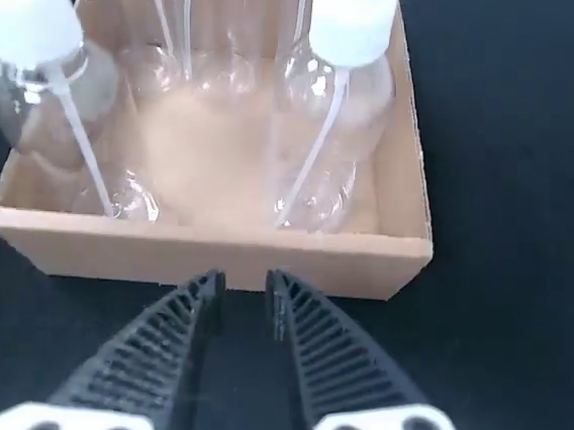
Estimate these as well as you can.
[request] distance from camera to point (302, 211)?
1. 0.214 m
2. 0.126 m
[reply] 1.
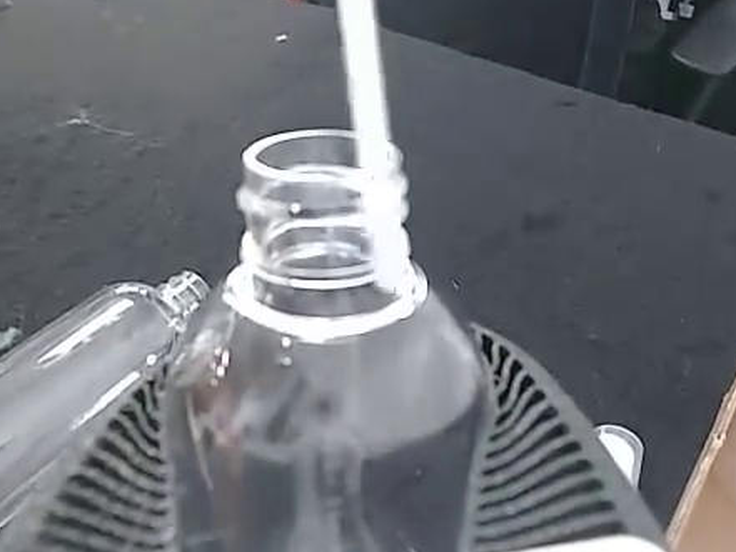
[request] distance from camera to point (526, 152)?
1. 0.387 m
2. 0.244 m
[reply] 1.
